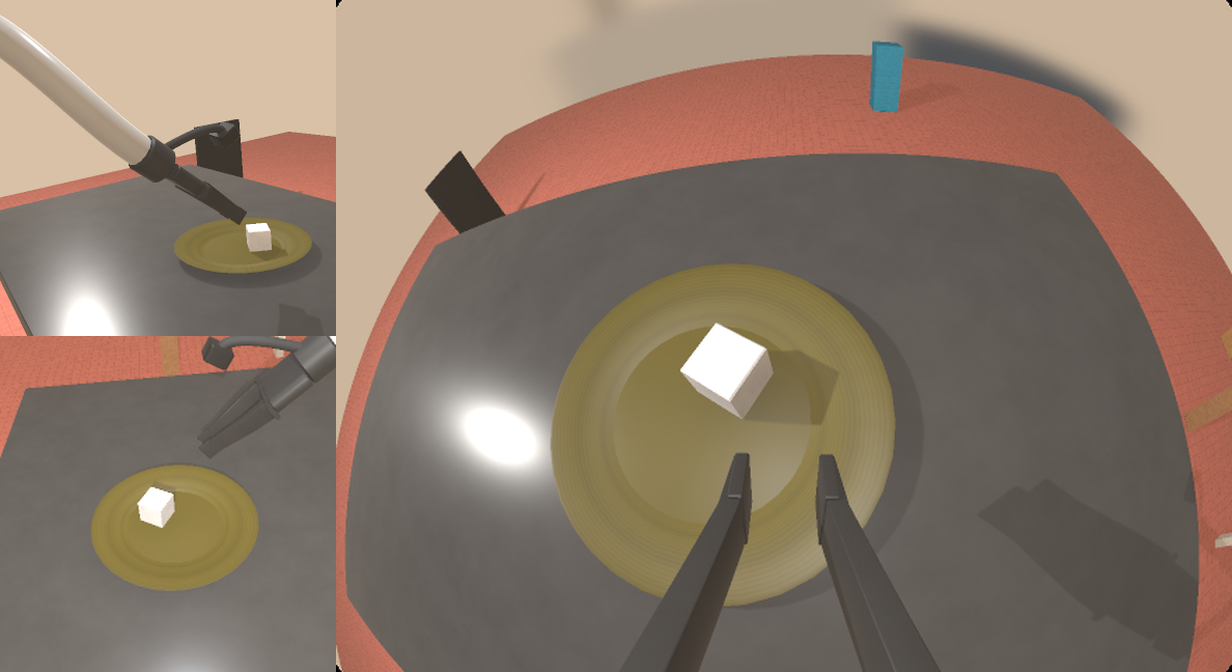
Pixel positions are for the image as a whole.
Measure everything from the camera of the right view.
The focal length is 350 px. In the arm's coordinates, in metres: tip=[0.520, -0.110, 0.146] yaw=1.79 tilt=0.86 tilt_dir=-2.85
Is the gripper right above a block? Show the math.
Block: at (728, 370)
Going straight down, the gripper lands at: (796, 494)
Offset right in the picture ≈ -0.039 m
Offset up in the picture ≈ 0.071 m
Picture right, in the arm's axes = (cos(yaw), sin(yaw)) = (cos(1.79), sin(1.79)) = (-0.217, 0.976)
Picture up, in the arm's axes = (-sin(yaw), cos(yaw)) = (-0.976, -0.217)
Move = offset right × picture right + offset up × picture up = -0.039 × (-0.217, 0.976) + 0.071 × (-0.976, -0.217) = (-0.061, -0.053) m
New position = tip + move = (0.520, -0.110) + (-0.061, -0.053) = (0.459, -0.163) m
Distance to move = √((-0.061)² + (-0.053)²) = 0.081 m
Lined up (within 0.02 m)? 0.081 ≥ 0.02, so no
